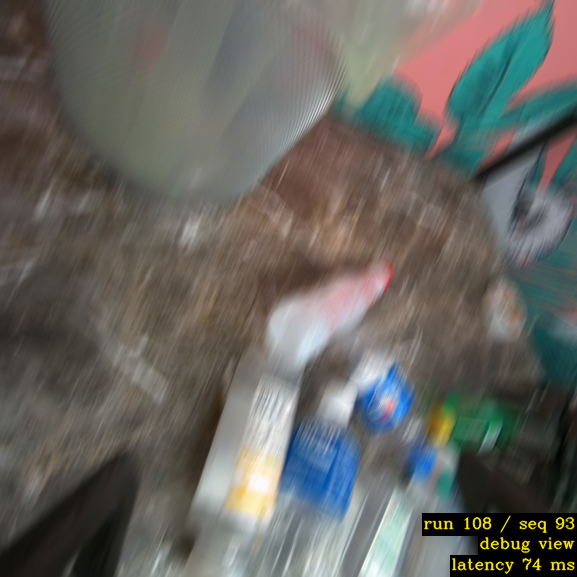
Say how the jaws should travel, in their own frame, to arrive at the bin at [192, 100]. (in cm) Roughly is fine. left: 6 cm / up: 9 cm / forward: 17 cm
